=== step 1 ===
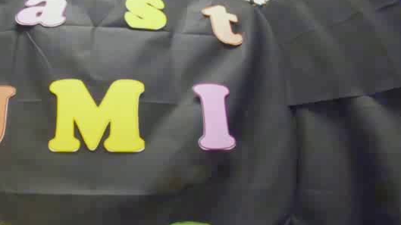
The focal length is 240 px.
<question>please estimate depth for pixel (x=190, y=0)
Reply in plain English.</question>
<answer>The camera sees pixel (x=190, y=0) at a depth of 118.6 cm.</answer>
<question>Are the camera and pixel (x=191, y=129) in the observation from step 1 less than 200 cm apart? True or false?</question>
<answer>True</answer>
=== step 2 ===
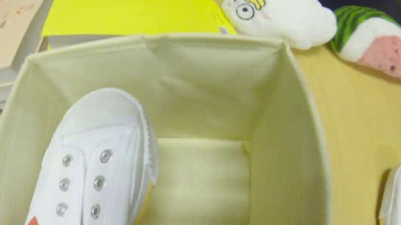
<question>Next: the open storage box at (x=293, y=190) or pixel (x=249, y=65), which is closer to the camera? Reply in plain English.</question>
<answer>Comparing how far the open storage box at (x=293, y=190) and pixel (x=249, y=65) are from the camera, the nearer is the open storage box at (x=293, y=190).</answer>
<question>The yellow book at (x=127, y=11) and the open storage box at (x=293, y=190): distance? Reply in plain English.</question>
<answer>Measured point to point, the yellow book at (x=127, y=11) and the open storage box at (x=293, y=190) are 30.7 cm apart.</answer>
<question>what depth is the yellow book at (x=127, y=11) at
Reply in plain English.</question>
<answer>The yellow book at (x=127, y=11) sits 30.5 cm from the camera.</answer>
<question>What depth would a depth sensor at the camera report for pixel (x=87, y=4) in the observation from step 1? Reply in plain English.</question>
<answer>Along the camera's viewing axis, pixel (x=87, y=4) in the observation from step 1 is 94.8 cm out.</answer>
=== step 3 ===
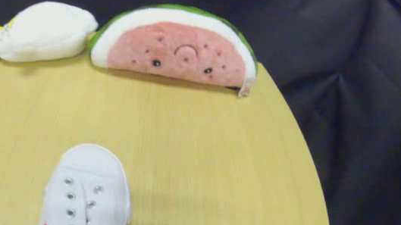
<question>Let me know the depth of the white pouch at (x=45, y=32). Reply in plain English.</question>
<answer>The white pouch at (x=45, y=32) appears at a camera distance of 33.7 cm.</answer>
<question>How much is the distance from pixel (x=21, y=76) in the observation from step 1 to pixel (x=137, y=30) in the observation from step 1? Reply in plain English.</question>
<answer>From pixel (x=21, y=76) in the observation from step 1 to pixel (x=137, y=30) in the observation from step 1 it is 53.4 cm.</answer>
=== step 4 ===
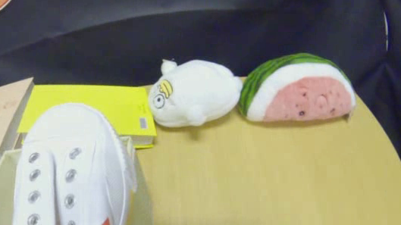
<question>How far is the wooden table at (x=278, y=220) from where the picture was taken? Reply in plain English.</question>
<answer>The z-distance from the camera to the wooden table at (x=278, y=220) is 35.5 cm.</answer>
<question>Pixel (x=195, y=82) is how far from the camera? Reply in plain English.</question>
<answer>The camera's distance to pixel (x=195, y=82) comes out to 46.7 cm.</answer>
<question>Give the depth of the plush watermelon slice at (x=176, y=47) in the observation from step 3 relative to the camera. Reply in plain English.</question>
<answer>Seen from the camera, the plush watermelon slice at (x=176, y=47) in the observation from step 3 lies at a depth of 38.4 cm.</answer>
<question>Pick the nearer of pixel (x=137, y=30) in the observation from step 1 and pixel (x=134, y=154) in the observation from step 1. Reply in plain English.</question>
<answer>Of pixel (x=137, y=30) in the observation from step 1 and pixel (x=134, y=154) in the observation from step 1, the camera is closer to pixel (x=134, y=154) in the observation from step 1.</answer>
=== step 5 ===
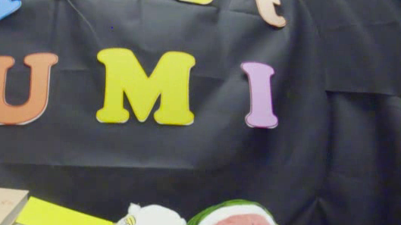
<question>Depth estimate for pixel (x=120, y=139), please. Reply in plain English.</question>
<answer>The range from the camera to pixel (x=120, y=139) is 81.2 cm.</answer>
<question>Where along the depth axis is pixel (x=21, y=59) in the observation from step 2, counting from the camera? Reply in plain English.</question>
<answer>Pixel (x=21, y=59) in the observation from step 2 sits 23.8 cm from the camera.</answer>
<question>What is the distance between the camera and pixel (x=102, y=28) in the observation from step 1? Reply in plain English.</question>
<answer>The distance from the camera to pixel (x=102, y=28) in the observation from step 1 is 93.7 cm.</answer>
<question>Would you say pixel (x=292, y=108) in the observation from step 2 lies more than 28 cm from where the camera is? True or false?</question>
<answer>False</answer>
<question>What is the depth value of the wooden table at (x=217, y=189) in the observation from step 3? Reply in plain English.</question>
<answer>The camera depth at the wooden table at (x=217, y=189) in the observation from step 3 is 30.2 cm.</answer>
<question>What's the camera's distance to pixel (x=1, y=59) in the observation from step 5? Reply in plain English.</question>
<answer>From the lens, pixel (x=1, y=59) in the observation from step 5 is about 67.4 cm away.</answer>
